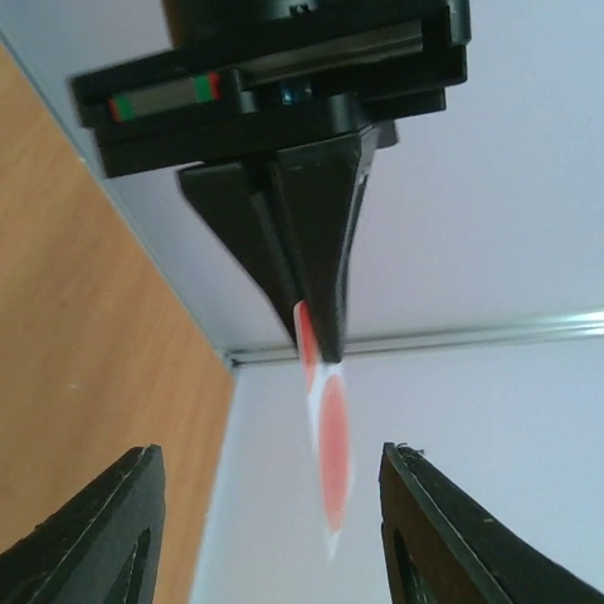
Query: Q: how far are the fingertips from the thin credit card? [centimeters] Say it as you would aloud.
Result: seven centimetres
